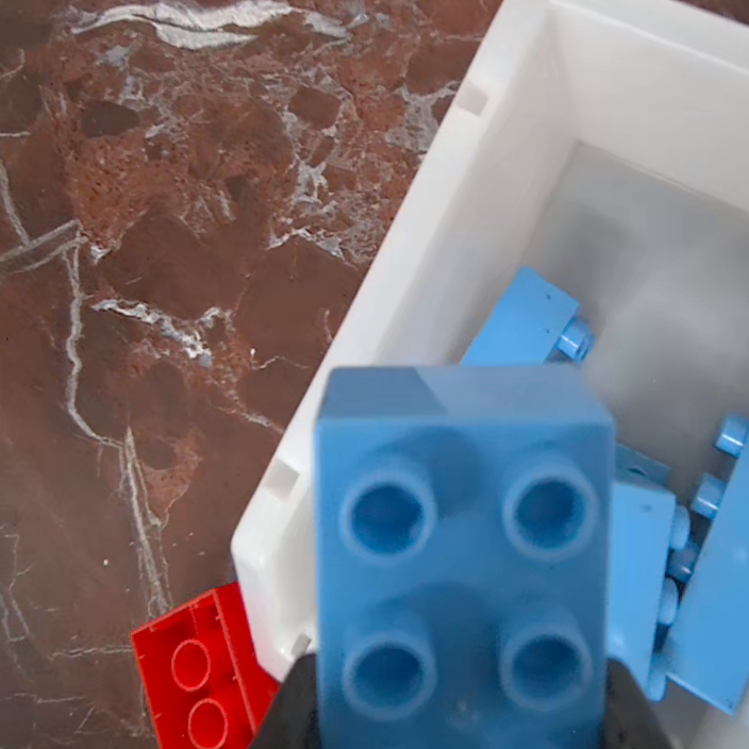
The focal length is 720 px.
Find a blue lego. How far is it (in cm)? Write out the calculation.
Location: (460, 456)
Edges: (319, 638), (605, 638)
Size in the image = 605 - 319 = 286 px
Physical size ~ 3.0 cm
Depth = focal length * physical size / size in the image = 720 * 3.0 / 286 = 7.6 cm
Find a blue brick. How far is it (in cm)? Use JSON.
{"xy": [530, 333], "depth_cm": 19.0}
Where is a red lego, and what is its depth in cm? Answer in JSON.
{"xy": [212, 692], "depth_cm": 21.0}
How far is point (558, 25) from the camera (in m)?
0.165
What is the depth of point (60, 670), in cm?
24.7
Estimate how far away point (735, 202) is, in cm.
21.1
